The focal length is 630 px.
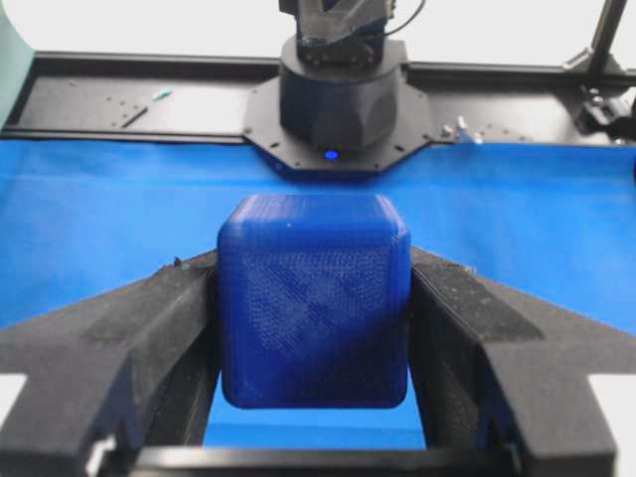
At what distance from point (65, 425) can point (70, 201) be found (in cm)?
57.3

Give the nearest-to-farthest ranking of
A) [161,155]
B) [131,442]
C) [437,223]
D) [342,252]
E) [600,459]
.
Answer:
1. [600,459]
2. [131,442]
3. [342,252]
4. [437,223]
5. [161,155]

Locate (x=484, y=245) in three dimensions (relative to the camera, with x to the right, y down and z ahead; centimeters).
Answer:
(16.0, 1.0, 57.2)

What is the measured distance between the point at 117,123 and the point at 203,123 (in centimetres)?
9.6

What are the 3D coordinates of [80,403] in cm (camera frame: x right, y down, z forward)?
(-3.0, 2.2, 8.3)

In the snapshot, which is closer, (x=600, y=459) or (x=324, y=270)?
(x=600, y=459)

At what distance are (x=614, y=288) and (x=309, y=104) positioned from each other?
1.056 ft

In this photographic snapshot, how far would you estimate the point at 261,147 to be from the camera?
0.641 meters

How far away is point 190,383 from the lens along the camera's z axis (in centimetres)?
13.3

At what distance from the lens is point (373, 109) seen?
2.035 ft

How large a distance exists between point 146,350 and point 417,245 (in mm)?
490

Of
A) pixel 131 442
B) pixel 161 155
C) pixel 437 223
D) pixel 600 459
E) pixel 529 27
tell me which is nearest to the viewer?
pixel 600 459

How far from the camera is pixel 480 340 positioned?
0.307 feet

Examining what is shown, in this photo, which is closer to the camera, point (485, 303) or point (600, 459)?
point (600, 459)

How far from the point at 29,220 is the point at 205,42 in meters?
0.381

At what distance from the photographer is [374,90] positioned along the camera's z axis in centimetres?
60.6

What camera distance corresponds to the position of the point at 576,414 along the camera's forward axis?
0.075 m

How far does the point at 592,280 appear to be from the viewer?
1.783 feet

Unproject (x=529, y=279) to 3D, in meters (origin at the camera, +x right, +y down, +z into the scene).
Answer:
(0.191, 0.039, 0.544)

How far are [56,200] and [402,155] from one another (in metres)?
0.343

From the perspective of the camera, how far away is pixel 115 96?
0.754 meters

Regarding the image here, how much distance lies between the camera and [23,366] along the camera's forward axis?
0.091m

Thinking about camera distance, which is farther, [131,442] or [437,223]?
[437,223]
